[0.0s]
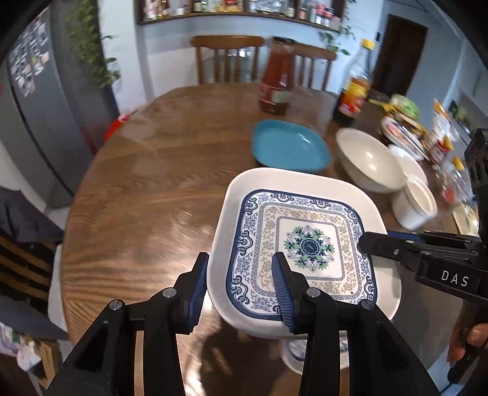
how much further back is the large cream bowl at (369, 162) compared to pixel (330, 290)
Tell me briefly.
by 17.5 cm
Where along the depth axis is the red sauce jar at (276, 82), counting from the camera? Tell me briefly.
32.3 cm from the camera.
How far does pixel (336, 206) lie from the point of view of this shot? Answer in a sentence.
It's about 17.1 cm away.
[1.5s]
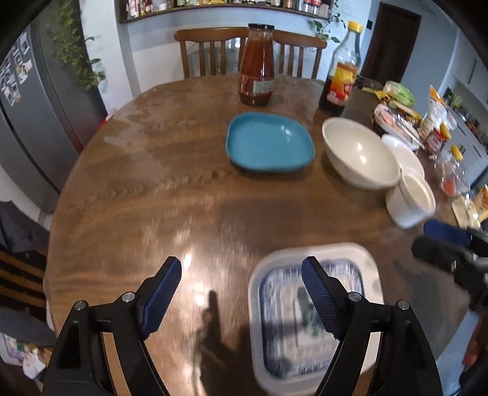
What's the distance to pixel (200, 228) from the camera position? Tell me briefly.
Close to 21.2 cm.
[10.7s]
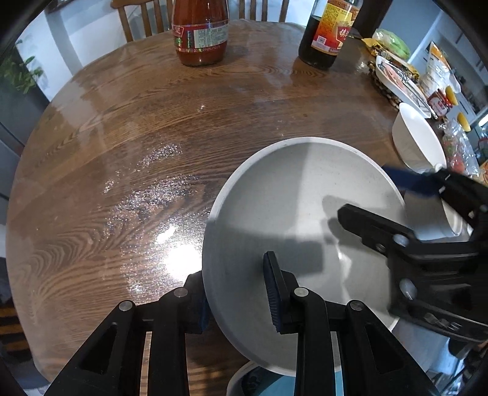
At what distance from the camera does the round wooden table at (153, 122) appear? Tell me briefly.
Approximately 16.7 cm.
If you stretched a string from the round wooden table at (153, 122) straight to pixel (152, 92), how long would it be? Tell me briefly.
Close to 5.8 cm.
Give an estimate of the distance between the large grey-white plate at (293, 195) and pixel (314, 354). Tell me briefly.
About 10.5 cm, straight-line.
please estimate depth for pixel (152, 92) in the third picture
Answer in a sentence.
It's roughly 18.1 cm from the lens.
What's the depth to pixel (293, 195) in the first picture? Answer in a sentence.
That's 17.5 cm.
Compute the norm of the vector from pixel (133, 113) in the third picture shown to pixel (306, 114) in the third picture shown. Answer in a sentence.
My estimate is 19.8 cm.
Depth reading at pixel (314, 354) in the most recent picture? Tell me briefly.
About 4.4 cm.
